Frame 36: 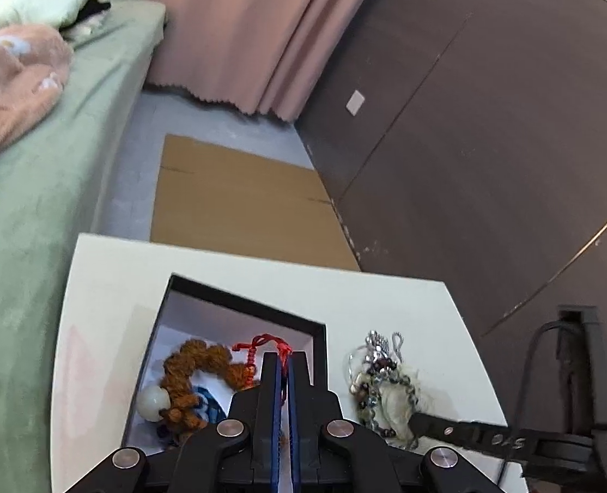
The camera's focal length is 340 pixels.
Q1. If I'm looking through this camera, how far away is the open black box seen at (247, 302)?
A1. The distance between the lens and the open black box seen at (247, 302) is 19.9cm.

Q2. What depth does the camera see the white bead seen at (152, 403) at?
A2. The picture puts the white bead seen at (152, 403) at a depth of 14.0cm.

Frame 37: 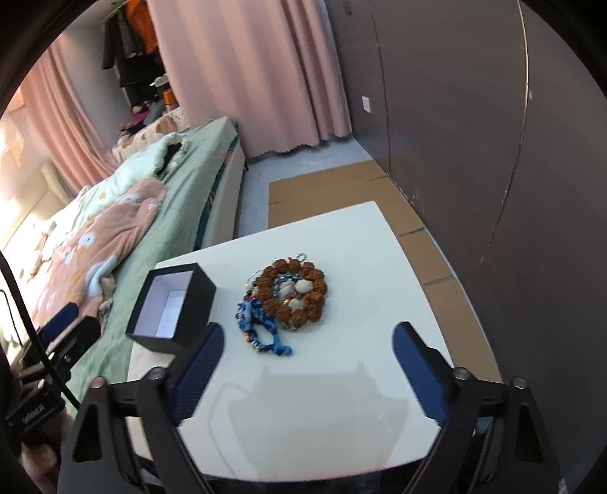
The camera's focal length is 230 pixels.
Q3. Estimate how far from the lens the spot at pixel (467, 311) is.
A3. The depth of the spot at pixel (467, 311) is 61.8cm.

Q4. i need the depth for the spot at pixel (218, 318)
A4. The spot at pixel (218, 318) appears at a camera distance of 29.8cm.

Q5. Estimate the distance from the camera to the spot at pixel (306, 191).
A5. The estimated depth of the spot at pixel (306, 191) from the camera is 122.3cm.

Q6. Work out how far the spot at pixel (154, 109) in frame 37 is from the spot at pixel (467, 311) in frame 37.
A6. A straight line from the spot at pixel (154, 109) in frame 37 to the spot at pixel (467, 311) in frame 37 would be 270.3cm long.

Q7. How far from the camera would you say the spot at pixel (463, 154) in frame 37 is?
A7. The range from the camera to the spot at pixel (463, 154) in frame 37 is 49.0cm.

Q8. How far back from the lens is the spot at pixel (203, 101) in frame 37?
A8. The spot at pixel (203, 101) in frame 37 appears at a camera distance of 119.3cm.

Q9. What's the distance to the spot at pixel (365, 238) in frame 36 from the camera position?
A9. The picture puts the spot at pixel (365, 238) in frame 36 at a depth of 112.9cm.

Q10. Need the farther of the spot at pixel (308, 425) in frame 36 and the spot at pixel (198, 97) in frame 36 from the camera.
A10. Seen from the camera, of the spot at pixel (308, 425) in frame 36 and the spot at pixel (198, 97) in frame 36 the further one is the spot at pixel (198, 97) in frame 36.

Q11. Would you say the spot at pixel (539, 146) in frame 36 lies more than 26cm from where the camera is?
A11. yes

